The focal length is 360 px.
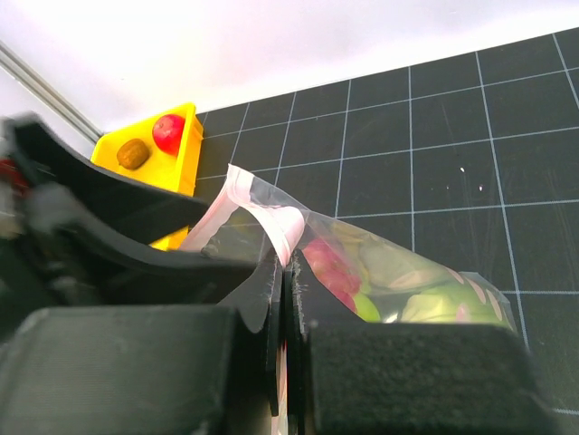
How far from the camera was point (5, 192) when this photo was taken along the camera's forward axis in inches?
5.32

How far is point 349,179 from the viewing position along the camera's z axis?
531 mm

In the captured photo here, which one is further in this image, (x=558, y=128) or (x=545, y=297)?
(x=558, y=128)

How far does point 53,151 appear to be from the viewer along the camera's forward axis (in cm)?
18.8

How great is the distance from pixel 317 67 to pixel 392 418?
0.70 metres

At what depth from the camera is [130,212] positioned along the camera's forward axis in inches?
8.87

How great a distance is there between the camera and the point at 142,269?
0.13 meters

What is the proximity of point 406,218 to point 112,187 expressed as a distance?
0.36 m

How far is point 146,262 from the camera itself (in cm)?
13.1

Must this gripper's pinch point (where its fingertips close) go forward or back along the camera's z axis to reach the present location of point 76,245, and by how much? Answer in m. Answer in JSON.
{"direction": "back", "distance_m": 0.034}

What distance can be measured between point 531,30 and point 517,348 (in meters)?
0.69

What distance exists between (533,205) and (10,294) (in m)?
0.48

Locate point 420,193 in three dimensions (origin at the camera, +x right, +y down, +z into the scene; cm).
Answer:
(17.3, -3.2, 47.3)

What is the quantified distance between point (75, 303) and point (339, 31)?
603mm

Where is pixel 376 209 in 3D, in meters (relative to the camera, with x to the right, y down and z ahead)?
(0.118, -0.010, 0.485)

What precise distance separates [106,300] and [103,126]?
92.1 centimetres

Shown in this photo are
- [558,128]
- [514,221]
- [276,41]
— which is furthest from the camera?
[276,41]

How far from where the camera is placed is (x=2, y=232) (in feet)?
0.40

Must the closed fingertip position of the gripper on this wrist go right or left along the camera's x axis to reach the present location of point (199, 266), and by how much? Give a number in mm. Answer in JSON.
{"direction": "left", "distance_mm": 38}

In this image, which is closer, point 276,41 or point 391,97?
point 391,97

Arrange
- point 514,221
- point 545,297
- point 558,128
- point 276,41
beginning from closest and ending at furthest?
1. point 545,297
2. point 514,221
3. point 558,128
4. point 276,41

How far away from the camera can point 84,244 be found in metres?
0.12

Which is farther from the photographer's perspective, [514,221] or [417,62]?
[417,62]

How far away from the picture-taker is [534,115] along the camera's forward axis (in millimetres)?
470

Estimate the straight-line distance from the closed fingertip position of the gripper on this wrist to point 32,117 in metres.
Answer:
0.15

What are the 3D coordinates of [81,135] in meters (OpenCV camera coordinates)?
(-0.538, -0.210, 0.904)

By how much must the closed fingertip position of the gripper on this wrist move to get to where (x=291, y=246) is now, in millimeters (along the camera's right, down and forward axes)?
(3, -7, -17)
